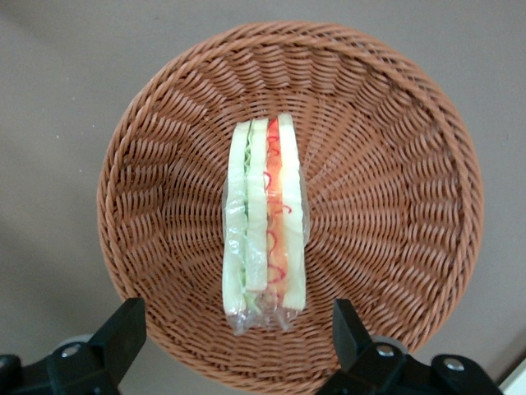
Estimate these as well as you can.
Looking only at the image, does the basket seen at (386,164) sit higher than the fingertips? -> Yes.
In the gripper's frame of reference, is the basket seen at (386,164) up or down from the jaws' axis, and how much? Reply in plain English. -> The TCP, moving up or down in the end effector's frame to center on the basket seen at (386,164), needs to go 6.5 centimetres up.
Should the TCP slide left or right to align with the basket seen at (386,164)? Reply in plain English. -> Horizontally, the basket seen at (386,164) is offset from the gripper to the right.
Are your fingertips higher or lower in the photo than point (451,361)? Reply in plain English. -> In the photo, the fingertips appear higher than point (451,361).
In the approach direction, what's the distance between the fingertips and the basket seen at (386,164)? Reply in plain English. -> To be level with the basket seen at (386,164), the gripper must still advance 11.9 centimetres.
